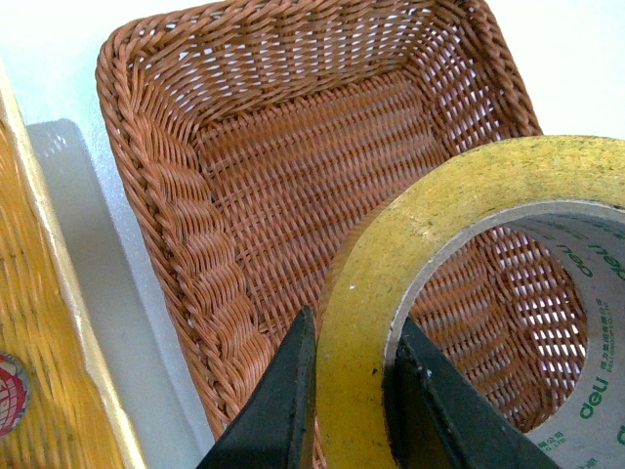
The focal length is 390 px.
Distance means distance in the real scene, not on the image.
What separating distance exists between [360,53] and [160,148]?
154mm

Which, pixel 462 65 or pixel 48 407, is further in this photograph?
pixel 462 65

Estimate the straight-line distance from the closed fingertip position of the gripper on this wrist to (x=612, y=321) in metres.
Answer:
0.09

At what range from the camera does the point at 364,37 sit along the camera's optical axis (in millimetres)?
263

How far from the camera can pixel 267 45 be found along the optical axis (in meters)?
0.24

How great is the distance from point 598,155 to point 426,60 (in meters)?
0.24

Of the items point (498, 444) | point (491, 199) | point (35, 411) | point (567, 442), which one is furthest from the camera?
point (35, 411)

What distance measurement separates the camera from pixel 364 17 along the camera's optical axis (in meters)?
0.25

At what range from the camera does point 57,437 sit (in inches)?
8.16

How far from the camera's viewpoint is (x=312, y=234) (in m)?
0.26

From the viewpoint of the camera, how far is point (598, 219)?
89 mm

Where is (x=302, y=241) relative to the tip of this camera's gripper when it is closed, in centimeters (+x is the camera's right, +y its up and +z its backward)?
(-1.5, 2.0, -15.9)

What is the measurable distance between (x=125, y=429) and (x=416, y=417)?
0.487 ft

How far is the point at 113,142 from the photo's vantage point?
184 millimetres

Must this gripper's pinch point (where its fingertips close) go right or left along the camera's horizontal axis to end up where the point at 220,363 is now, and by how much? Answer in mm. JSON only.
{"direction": "left", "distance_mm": 51}

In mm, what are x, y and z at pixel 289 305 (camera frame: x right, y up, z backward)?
(-14, -42, -251)

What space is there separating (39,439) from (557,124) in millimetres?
436

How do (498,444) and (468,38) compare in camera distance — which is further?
(468,38)

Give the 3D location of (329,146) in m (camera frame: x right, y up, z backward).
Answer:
(0.012, 0.066, -0.276)

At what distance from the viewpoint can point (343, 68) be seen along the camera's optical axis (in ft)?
0.90

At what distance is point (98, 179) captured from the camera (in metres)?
0.25

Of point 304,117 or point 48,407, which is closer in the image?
point 48,407

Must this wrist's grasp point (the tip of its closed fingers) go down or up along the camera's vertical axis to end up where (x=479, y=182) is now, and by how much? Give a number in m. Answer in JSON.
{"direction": "up", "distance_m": 0.034}

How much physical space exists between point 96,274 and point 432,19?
28.2cm

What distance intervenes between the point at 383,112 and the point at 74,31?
0.722 ft

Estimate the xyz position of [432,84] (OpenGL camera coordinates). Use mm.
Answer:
(91, 117, -294)

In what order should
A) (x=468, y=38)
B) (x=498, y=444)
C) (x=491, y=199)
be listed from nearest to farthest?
(x=498, y=444) < (x=491, y=199) < (x=468, y=38)
